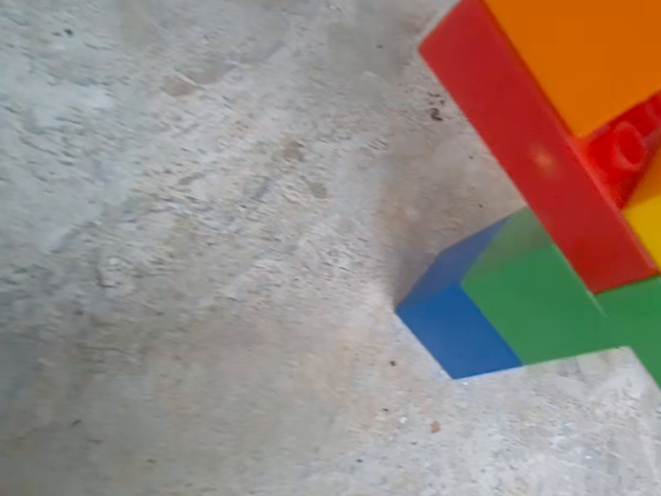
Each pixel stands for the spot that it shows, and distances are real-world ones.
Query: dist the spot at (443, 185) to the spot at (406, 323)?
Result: 5 cm.
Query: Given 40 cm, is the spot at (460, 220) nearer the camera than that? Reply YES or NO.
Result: YES.
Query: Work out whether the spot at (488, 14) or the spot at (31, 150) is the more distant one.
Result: The spot at (31, 150).
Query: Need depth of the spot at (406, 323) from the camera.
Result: 19 cm.
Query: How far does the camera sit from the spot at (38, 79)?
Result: 17 cm.
